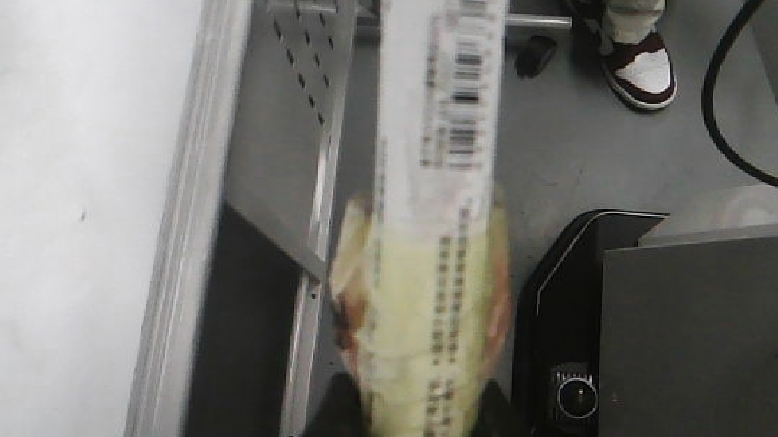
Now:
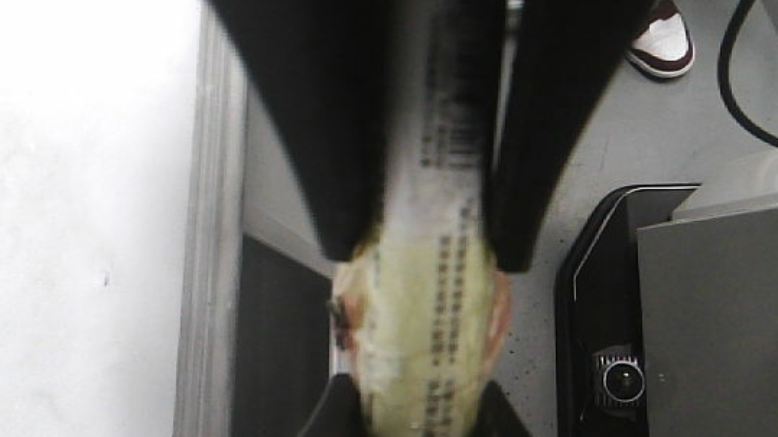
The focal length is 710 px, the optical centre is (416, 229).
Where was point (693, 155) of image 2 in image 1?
[665, 186]
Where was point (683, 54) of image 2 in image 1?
[665, 88]
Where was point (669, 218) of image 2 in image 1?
[636, 243]
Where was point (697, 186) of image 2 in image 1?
[666, 216]
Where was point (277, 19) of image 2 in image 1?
moved
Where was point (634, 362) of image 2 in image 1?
[589, 380]
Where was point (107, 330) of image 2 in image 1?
[80, 264]
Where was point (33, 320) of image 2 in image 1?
[6, 243]
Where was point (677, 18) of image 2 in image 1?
[663, 52]
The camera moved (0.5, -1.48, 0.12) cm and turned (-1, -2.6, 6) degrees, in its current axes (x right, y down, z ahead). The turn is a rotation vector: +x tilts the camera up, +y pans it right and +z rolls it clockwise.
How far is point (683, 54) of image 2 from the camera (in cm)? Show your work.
Same point in image 1: (665, 88)
Lens distortion: small
Without the rotation = (665, 88) rotated by (1, 2.6, -6) degrees = (686, 45)
Parallax in y = 45 - 54 = -9 px, too small to triangulate
Depth by eye ≈ 107.9 cm
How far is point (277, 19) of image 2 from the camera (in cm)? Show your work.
Same point in image 1: it moved, so can't triangulate
Depth by eye ≈ 7.3 cm
